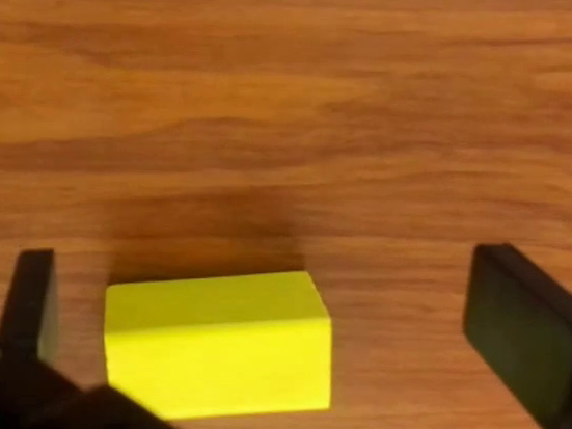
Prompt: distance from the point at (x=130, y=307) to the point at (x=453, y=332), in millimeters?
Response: Estimated: 102 millimetres.

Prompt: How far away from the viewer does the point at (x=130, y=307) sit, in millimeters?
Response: Around 209 millimetres.

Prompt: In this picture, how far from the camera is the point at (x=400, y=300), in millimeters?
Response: Depth: 242 millimetres.

